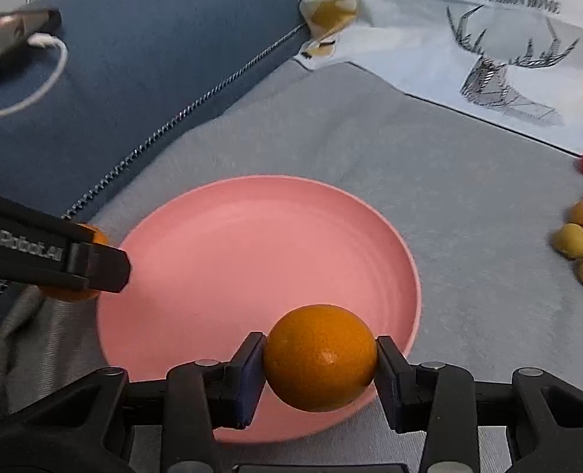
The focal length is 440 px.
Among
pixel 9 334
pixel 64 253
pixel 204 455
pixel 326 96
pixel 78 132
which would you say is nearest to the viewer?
pixel 204 455

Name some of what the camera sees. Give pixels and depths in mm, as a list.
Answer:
- printed white cloth (532,42): 461 mm

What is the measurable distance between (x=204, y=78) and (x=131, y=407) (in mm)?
370

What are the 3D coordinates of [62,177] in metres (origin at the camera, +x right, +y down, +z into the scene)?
(-0.165, -0.043, 0.286)

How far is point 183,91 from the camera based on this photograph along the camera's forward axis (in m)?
0.38

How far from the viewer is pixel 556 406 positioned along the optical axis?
0.07 metres

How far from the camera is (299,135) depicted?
398 millimetres

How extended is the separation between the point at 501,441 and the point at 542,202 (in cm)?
22.2

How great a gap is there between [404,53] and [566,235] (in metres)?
0.32

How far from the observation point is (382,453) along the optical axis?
214 mm

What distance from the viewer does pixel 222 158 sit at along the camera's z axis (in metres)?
0.36

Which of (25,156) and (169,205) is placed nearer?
(25,156)

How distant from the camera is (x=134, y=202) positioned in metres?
0.32

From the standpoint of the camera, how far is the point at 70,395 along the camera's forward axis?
79mm

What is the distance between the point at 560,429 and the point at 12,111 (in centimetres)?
28.1

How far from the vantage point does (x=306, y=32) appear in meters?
0.55

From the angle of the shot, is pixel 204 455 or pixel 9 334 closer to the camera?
pixel 204 455

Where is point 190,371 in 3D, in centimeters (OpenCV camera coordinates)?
(-2.3, 3.0, 9.5)
